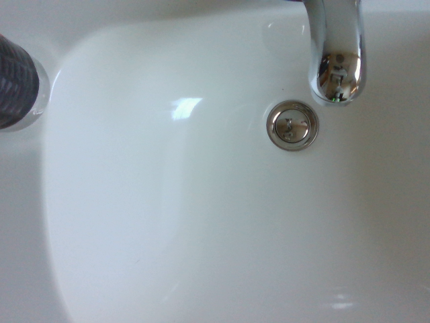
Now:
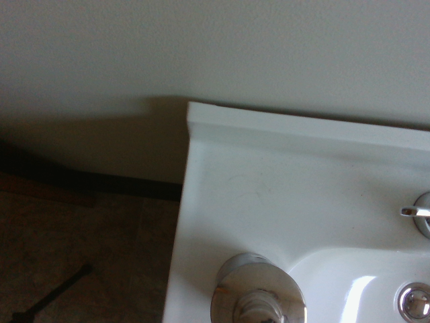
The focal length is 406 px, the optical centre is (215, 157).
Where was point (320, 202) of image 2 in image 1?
out of view
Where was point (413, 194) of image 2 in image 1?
out of view
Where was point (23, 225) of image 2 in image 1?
out of view
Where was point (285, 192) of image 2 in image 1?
out of view
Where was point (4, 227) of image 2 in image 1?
out of view
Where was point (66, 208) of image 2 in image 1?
out of view
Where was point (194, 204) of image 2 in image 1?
out of view
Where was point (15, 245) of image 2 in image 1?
out of view
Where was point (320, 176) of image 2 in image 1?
out of view
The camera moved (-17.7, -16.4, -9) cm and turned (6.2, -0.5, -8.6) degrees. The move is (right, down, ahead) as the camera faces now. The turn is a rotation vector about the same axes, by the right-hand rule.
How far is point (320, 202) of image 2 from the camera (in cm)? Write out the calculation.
In image 1: out of view, so can't triangulate
Depth by eye: about 40.1 cm
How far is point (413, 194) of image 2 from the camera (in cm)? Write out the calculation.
In image 1: out of view, so can't triangulate
Depth by eye: about 40.6 cm
